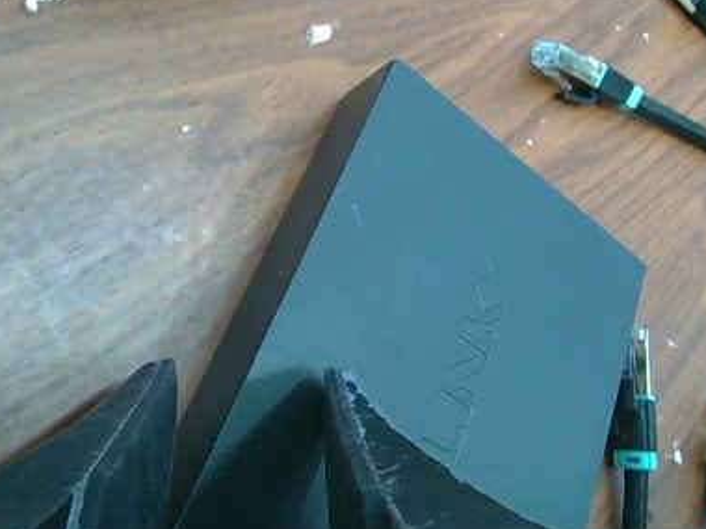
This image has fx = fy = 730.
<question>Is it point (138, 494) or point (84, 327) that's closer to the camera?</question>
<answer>point (138, 494)</answer>
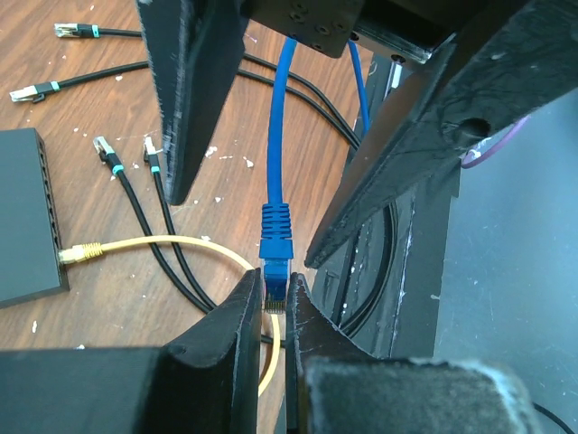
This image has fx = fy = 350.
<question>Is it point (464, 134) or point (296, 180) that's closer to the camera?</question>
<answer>point (464, 134)</answer>
